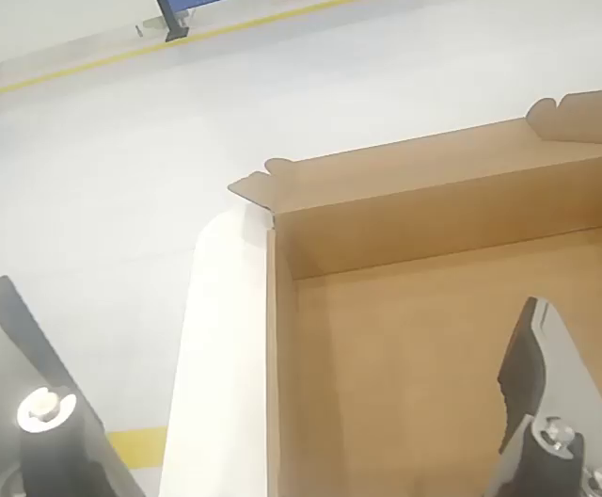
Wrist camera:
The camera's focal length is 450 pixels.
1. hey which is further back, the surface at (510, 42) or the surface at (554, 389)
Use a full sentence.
Comparing how far the surface at (510, 42) and the surface at (554, 389) are from the camera, the farther is the surface at (510, 42).
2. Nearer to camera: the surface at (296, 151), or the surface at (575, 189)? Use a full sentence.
In the comparison between the surface at (296, 151) and the surface at (575, 189), the closer to the camera is the surface at (575, 189).
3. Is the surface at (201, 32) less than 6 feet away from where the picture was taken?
no
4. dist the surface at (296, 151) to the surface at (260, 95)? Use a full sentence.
The surface at (296, 151) and the surface at (260, 95) are 1.8 feet apart.
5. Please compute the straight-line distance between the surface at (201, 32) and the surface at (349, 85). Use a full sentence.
The surface at (201, 32) and the surface at (349, 85) sit about 4.6 feet from each other.
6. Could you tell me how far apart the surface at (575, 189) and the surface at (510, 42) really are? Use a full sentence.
The distance from the surface at (575, 189) to the surface at (510, 42) is 6.9 feet.
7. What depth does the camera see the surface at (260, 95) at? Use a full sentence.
The surface at (260, 95) lies at roughly 7.5 feet from the camera.
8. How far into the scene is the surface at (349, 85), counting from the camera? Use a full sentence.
The picture puts the surface at (349, 85) at a depth of 7.1 feet.
